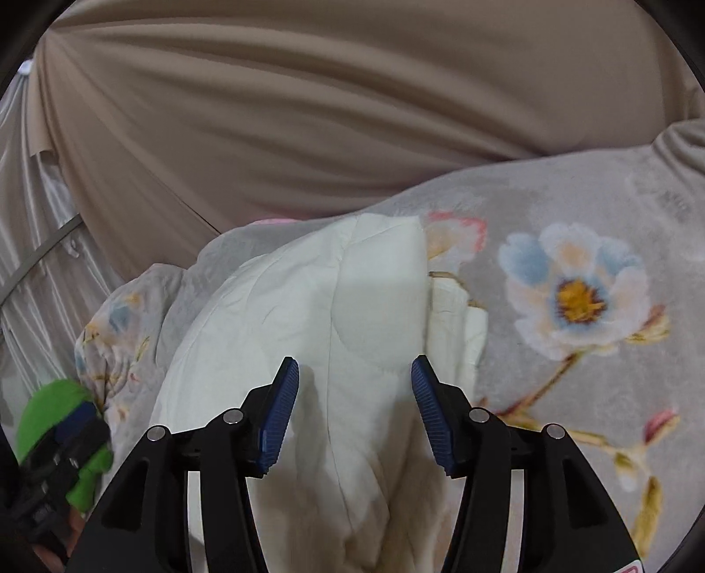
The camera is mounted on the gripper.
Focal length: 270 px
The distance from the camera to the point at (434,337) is 15.5 centimeters.
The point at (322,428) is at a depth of 11.4 centimeters.
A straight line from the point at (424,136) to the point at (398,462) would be 38.8 centimeters long.
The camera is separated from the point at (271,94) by 29.6 centimeters.
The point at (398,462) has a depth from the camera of 10.7 centimeters.
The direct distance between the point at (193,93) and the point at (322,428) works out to 49.2 centimeters.
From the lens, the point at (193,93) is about 29.1 centimeters away.
